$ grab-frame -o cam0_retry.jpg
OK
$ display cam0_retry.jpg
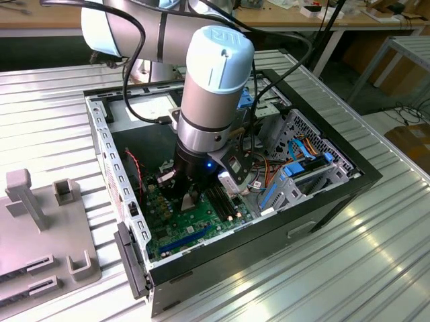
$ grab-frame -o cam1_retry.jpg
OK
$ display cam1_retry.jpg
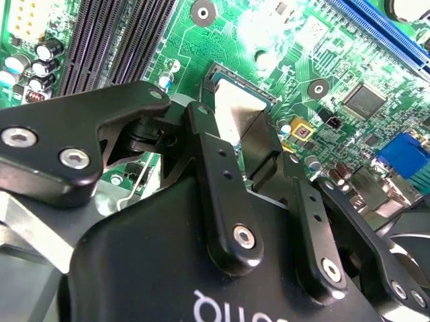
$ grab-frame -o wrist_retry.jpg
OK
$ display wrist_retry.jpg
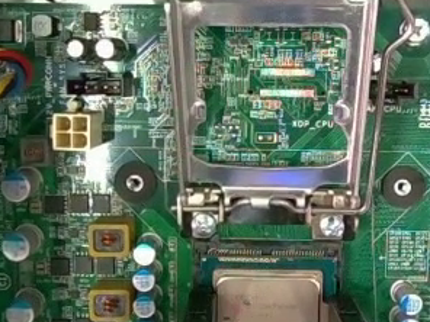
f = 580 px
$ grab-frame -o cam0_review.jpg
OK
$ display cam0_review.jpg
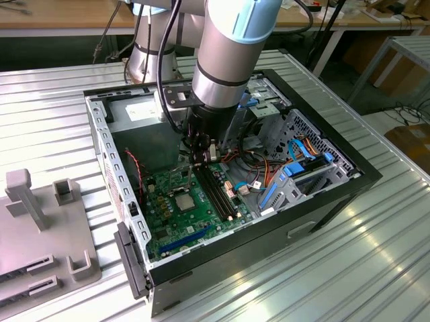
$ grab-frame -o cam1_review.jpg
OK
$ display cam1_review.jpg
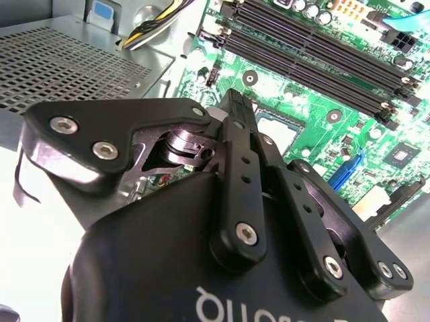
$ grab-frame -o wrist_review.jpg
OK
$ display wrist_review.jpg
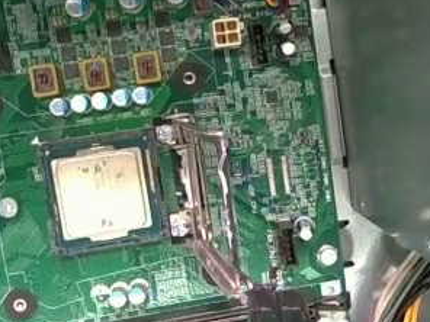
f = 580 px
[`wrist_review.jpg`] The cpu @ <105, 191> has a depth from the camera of 8.5 inches.
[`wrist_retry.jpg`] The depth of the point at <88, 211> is 6.5 inches.
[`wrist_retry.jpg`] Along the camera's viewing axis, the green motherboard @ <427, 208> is 6.3 inches out.
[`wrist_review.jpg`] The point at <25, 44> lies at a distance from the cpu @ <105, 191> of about 2.4 inches.
